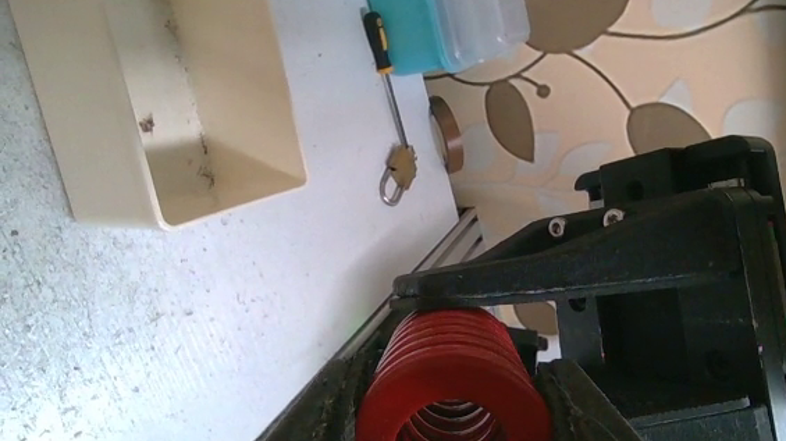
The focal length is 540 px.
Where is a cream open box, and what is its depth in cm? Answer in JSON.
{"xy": [169, 84], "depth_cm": 33.0}
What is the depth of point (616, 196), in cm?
16.4
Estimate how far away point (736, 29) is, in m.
0.565
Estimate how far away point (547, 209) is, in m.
0.711
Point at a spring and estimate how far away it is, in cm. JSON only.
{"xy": [452, 418], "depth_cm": 10.3}
